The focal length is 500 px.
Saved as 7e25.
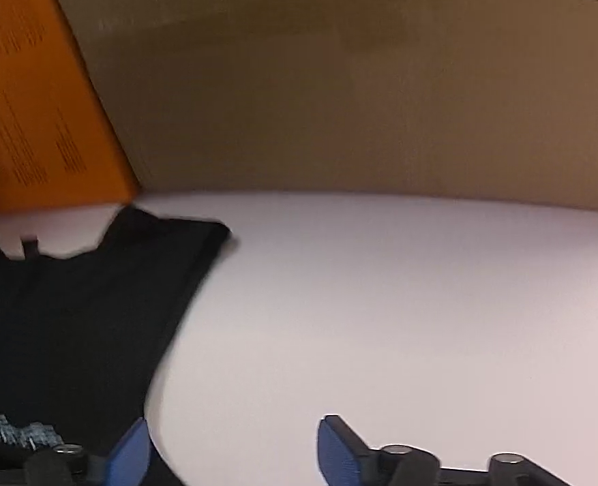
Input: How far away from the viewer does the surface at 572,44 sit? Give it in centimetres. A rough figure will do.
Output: about 23 centimetres
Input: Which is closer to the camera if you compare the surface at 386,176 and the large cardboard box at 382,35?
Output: the large cardboard box at 382,35
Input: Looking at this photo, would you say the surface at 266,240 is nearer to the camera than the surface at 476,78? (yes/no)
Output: no
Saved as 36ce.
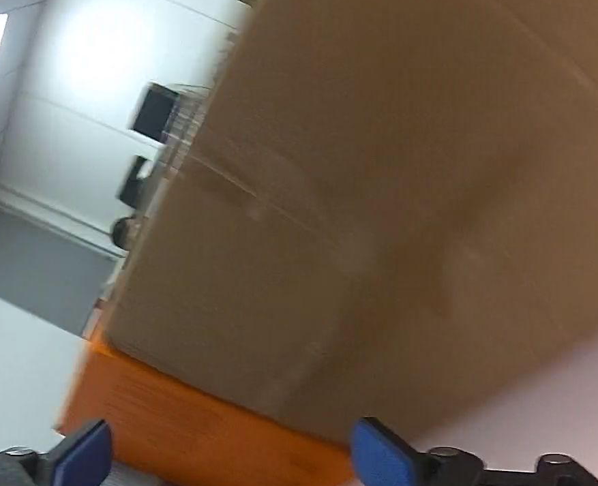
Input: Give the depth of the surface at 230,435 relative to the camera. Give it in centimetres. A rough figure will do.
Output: about 44 centimetres
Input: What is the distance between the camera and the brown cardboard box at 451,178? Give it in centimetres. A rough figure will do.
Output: about 23 centimetres
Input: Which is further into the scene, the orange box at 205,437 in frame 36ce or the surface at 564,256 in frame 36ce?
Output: the orange box at 205,437 in frame 36ce
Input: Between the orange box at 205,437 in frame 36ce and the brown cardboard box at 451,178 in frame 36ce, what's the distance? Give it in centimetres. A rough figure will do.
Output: about 34 centimetres
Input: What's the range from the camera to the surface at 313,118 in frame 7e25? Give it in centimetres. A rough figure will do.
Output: about 32 centimetres
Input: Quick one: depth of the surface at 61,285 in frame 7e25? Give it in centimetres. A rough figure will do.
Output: about 36 centimetres
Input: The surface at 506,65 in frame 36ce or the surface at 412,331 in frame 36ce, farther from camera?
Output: the surface at 412,331 in frame 36ce
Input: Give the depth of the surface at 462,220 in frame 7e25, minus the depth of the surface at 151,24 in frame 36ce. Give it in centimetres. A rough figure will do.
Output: -289 centimetres
